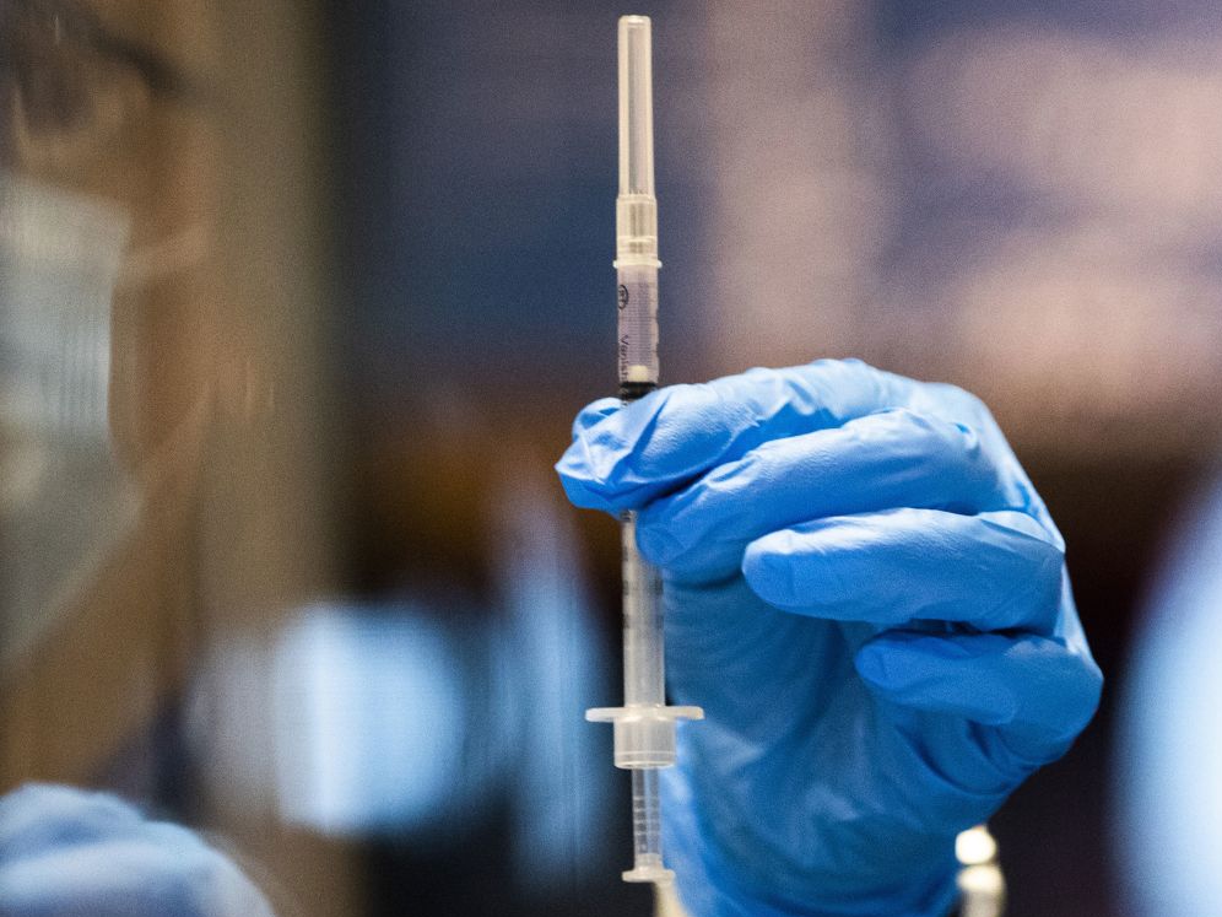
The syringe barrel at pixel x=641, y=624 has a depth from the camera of 32 centimetres.
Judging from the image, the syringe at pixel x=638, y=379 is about 15 centimetres long.
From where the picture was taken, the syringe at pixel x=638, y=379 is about 32 centimetres away.
